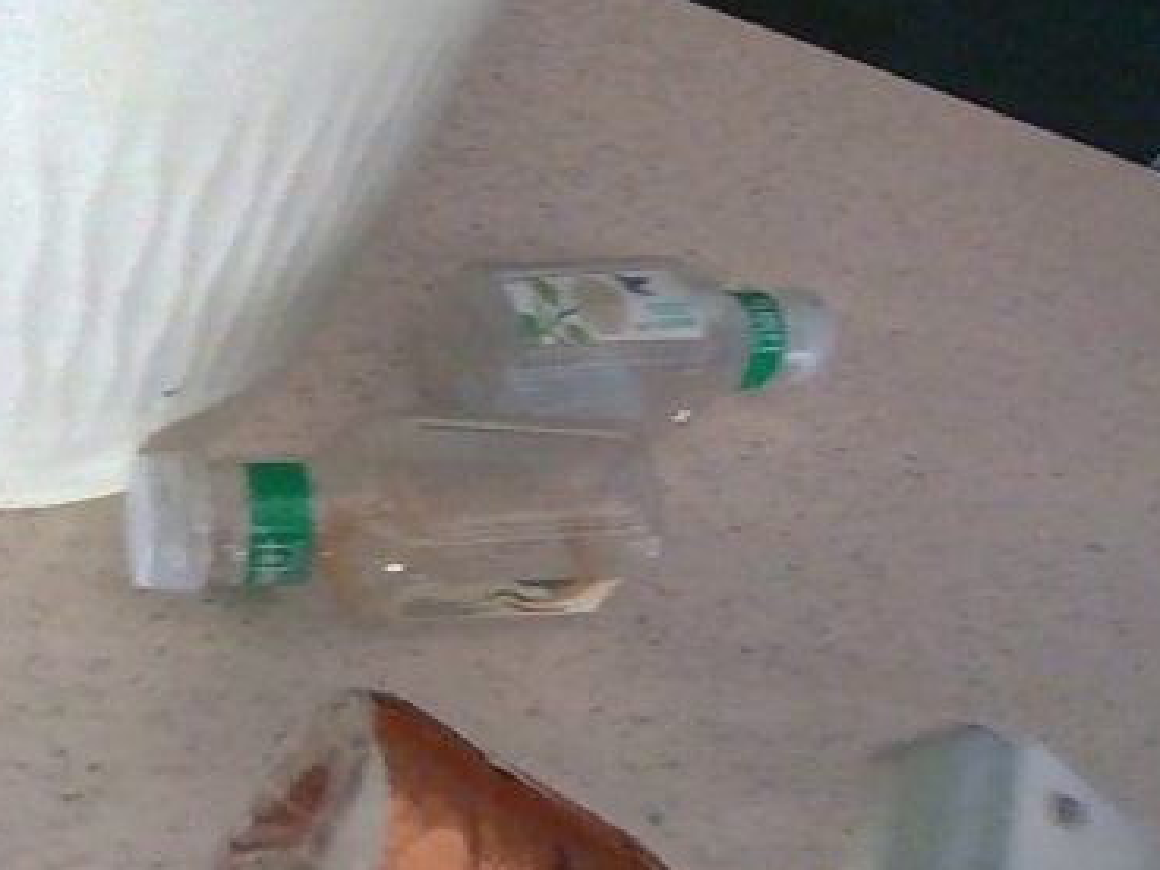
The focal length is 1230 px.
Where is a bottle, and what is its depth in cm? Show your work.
Position in the image: (427, 518)
Opposite edges: (127, 518), (657, 518)
Span in the image = 657 - 127 = 530 px
Actual span: about 16.1 cm
Depth = focal length * actual span / span in the image = 1230 * 16.1 / 530 = 37.4 cm
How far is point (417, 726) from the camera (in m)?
0.23
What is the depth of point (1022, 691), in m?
0.52
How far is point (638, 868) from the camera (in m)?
0.24
